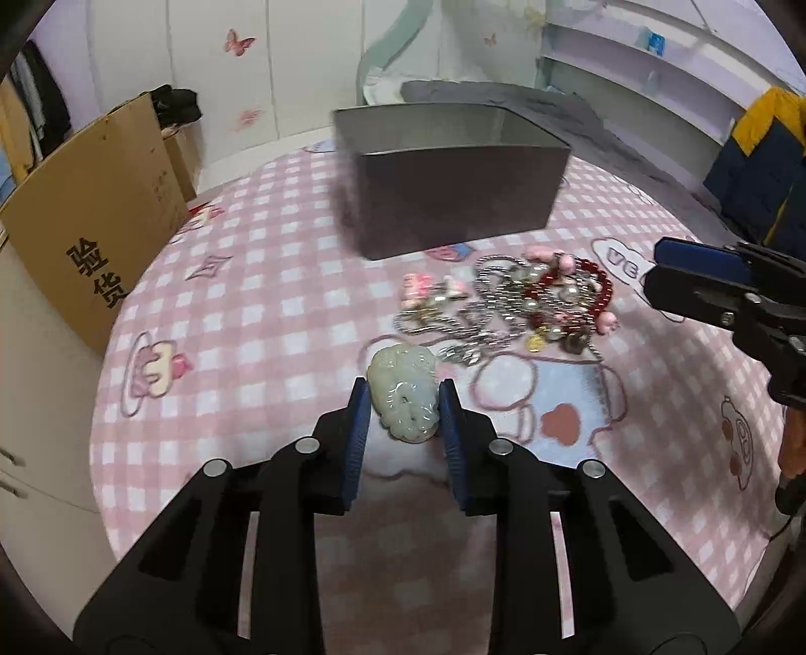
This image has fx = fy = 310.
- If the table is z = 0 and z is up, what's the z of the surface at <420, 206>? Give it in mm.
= 32
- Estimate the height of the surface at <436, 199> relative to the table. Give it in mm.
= 35
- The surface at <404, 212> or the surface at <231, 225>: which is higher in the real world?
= surface at <404, 212>
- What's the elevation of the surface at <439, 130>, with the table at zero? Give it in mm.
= 43
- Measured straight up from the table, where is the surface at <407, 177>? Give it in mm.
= 50
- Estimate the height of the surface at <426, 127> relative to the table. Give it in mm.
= 46
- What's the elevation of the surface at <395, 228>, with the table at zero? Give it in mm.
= 20
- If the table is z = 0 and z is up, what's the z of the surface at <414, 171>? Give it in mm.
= 54
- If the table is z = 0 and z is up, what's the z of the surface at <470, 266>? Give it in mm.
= 0
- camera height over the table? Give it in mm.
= 123
